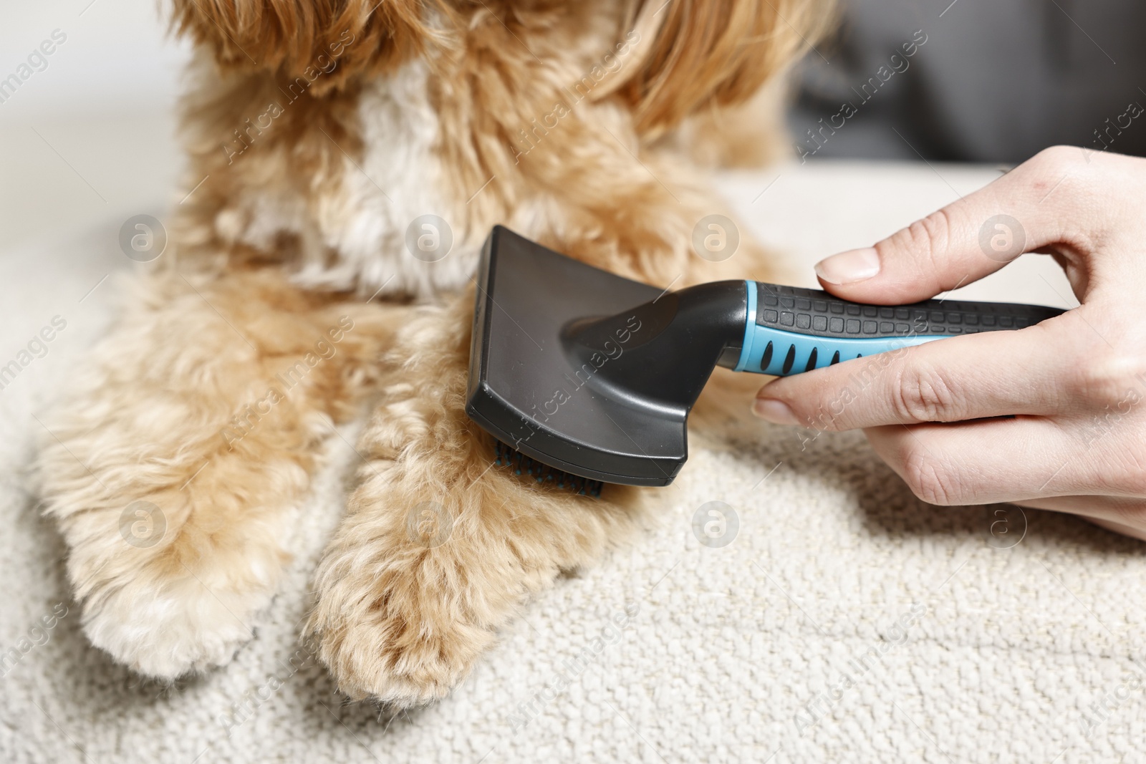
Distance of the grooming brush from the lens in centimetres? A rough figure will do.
Somewhere near 26 cm.
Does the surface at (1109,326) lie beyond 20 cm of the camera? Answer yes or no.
Yes
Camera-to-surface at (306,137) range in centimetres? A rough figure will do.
I'd say 33 cm.
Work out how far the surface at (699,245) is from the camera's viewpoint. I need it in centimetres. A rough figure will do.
34 cm or so.
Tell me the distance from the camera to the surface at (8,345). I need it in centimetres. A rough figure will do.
Somewhere near 36 cm.
